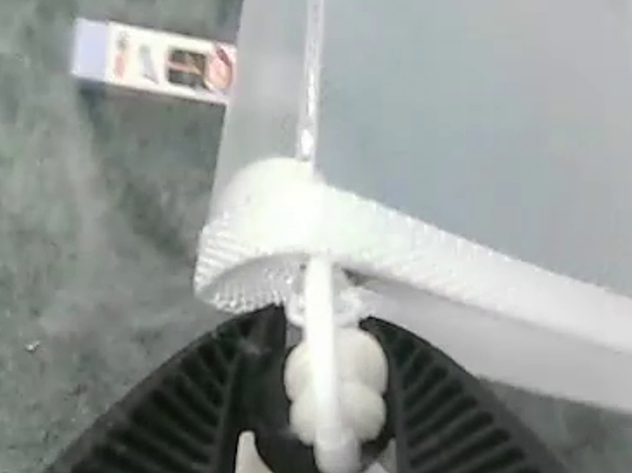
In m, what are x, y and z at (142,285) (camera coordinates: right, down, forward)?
(-0.047, 0.013, 0.217)

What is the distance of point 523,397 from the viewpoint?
0.234 m

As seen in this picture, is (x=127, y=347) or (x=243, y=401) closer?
(x=243, y=401)

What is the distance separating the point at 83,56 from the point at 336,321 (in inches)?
5.22

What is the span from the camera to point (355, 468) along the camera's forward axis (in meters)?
0.114

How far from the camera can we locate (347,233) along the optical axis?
12.7cm

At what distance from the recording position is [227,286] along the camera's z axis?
135mm

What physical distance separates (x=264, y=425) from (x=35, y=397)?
4.59 inches

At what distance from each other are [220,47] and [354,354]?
5.26 inches

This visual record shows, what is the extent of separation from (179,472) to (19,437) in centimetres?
12.9

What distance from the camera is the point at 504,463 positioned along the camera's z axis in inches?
3.75

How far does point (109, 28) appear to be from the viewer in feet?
0.719

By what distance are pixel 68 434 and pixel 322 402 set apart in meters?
0.121

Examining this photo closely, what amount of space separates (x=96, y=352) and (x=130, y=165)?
51mm

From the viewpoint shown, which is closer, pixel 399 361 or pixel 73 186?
pixel 399 361

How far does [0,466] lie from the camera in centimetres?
20.7

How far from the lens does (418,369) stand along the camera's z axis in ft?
0.381

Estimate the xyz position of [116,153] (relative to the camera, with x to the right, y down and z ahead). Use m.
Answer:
(-0.054, -0.023, 0.218)

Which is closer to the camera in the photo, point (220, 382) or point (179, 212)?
point (220, 382)

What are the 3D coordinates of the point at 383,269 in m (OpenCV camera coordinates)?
(0.011, 0.006, 0.131)

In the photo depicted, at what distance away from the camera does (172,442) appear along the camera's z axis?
10.0 cm
